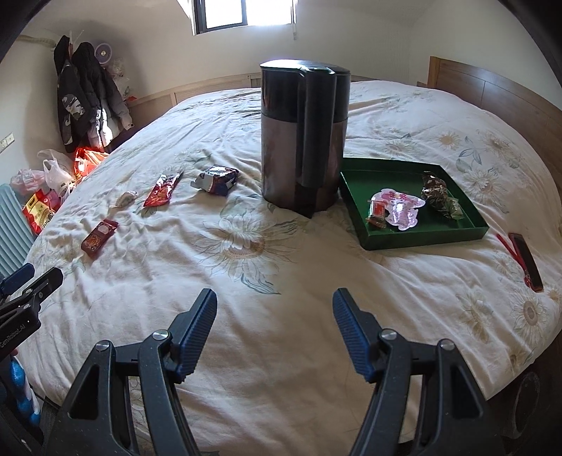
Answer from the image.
### Is the tray at (421, 242) more distant from the camera than 15 cm? Answer yes or no.
yes

### Which of these is closer to the viewer: the surface at (403, 298) or the surface at (328, 88)?
the surface at (328, 88)

### How far would I have to move to get from the tray at (421, 242) to the surface at (403, 298) in a straight line?
roughly 12.9 cm

### Of the surface at (406, 296) and the surface at (152, 336), which sits deeper in the scene?
the surface at (406, 296)

